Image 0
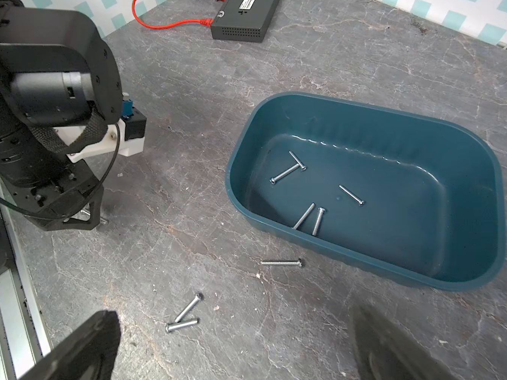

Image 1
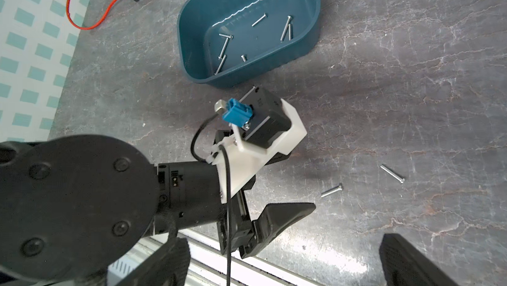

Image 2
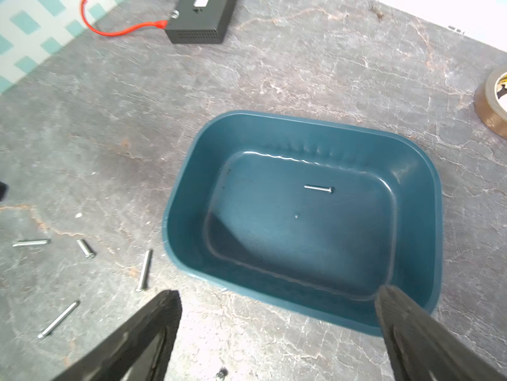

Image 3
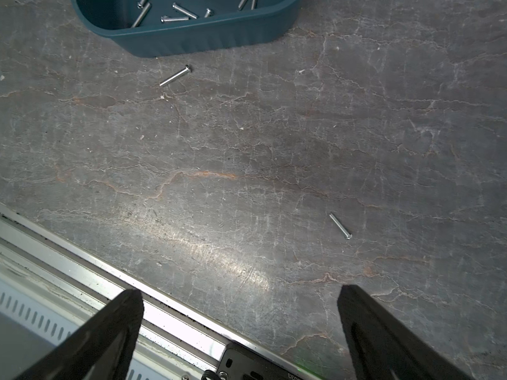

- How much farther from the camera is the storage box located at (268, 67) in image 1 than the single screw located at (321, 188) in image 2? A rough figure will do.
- 3 in
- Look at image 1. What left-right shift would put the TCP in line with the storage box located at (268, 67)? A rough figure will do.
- 1 in to the left
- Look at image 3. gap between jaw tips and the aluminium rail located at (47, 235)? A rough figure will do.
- 13 in
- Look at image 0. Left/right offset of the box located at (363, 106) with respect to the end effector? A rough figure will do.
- 6 in to the right
